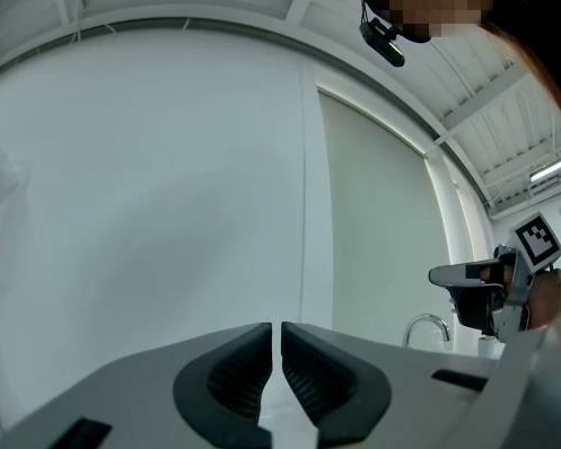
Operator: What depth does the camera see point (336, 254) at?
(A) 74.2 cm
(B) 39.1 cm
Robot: A
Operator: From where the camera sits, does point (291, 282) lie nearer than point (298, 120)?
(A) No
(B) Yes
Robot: B
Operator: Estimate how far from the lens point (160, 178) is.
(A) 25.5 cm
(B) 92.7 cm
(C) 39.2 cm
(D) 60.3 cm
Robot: C
